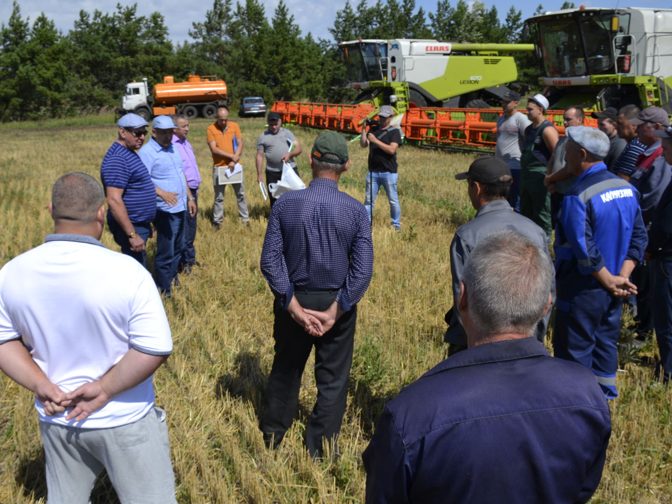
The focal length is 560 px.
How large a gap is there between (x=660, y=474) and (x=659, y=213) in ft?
5.65

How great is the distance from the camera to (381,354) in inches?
172

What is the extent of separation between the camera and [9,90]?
42.6 meters

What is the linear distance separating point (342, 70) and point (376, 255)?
49.4m

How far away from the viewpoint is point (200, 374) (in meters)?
4.08

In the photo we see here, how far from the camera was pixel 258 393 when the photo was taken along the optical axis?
3909 mm

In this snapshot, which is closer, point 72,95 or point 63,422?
point 63,422

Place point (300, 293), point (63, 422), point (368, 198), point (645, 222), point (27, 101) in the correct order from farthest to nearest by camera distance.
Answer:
point (27, 101), point (368, 198), point (645, 222), point (300, 293), point (63, 422)

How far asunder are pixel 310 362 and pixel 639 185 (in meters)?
3.09

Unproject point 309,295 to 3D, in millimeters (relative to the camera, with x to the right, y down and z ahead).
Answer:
(-140, 230, 2977)

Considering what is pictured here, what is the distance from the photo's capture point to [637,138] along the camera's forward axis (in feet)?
16.0

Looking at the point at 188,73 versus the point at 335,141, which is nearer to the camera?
the point at 335,141

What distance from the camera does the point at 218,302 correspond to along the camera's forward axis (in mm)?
5448

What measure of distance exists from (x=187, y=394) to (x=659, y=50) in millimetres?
15111

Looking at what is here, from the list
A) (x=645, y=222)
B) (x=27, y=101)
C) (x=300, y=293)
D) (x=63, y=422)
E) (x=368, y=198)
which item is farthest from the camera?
(x=27, y=101)

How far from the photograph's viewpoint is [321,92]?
167ft

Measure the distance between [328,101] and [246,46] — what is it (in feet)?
30.8

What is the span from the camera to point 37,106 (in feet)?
145

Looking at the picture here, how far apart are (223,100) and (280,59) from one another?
1550 centimetres

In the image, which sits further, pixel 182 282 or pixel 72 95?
pixel 72 95

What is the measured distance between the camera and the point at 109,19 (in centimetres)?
5233

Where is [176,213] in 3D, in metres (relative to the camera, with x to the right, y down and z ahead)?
(-1.55, -0.38, 5.41)

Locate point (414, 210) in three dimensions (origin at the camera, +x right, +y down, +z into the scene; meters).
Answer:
(1.24, -0.66, 9.01)
